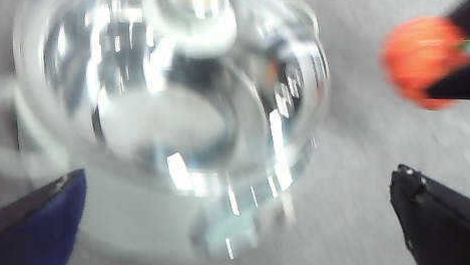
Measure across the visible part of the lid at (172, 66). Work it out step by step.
Real size: about 24.0 cm
Edge pixels: (16, 20), (320, 110)
Apparent size = sqrt((320 - 16)^2 + (110 - 20)^2) = 317 px
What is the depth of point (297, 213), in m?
0.450
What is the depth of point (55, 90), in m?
0.327
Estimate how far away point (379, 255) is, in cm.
44.3
